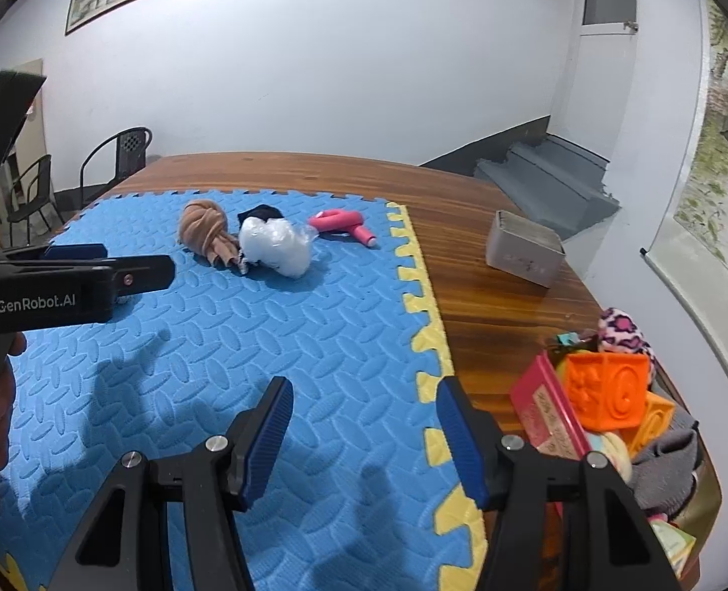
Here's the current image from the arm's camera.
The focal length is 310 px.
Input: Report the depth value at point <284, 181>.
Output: 56.1 cm
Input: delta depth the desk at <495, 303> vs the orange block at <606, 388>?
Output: 19.2 cm
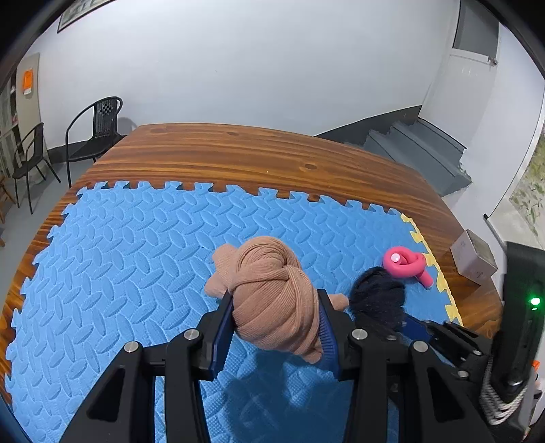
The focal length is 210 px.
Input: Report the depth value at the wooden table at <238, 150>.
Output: 41.4 cm
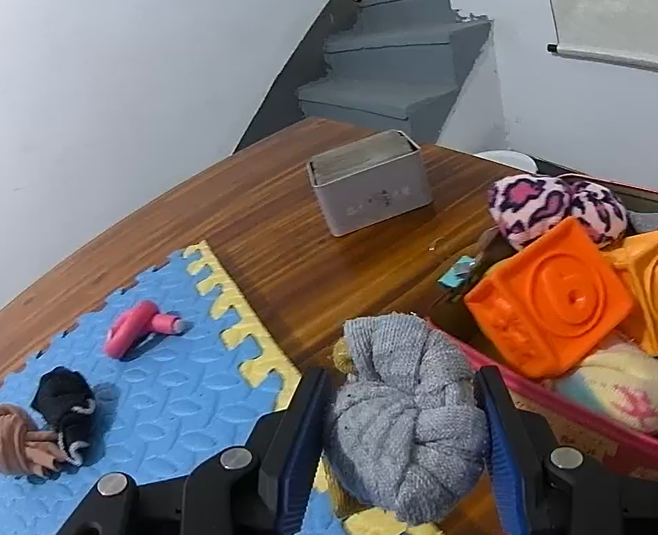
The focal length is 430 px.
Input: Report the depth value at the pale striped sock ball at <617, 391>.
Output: 13.8 cm
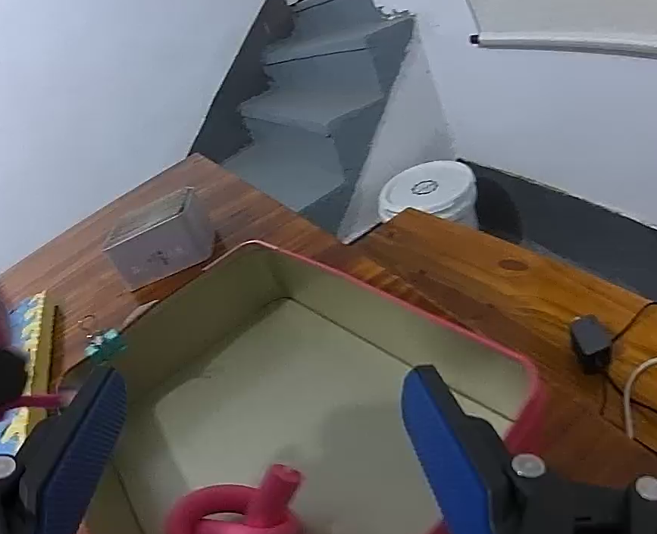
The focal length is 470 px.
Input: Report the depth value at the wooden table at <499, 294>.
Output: 71.8 cm
